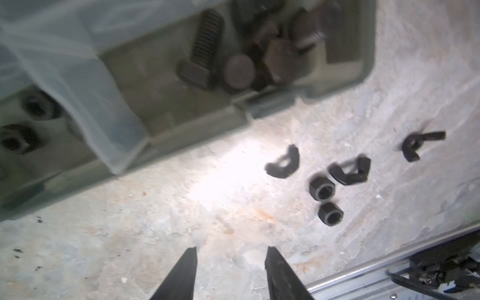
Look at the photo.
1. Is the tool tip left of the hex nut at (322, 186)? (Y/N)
Y.
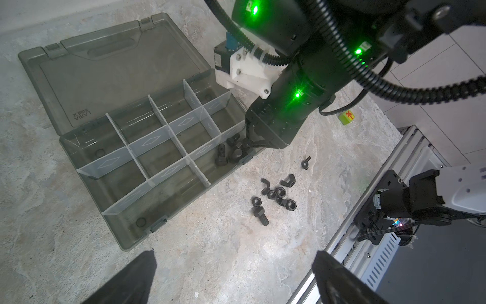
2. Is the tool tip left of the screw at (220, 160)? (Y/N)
N.
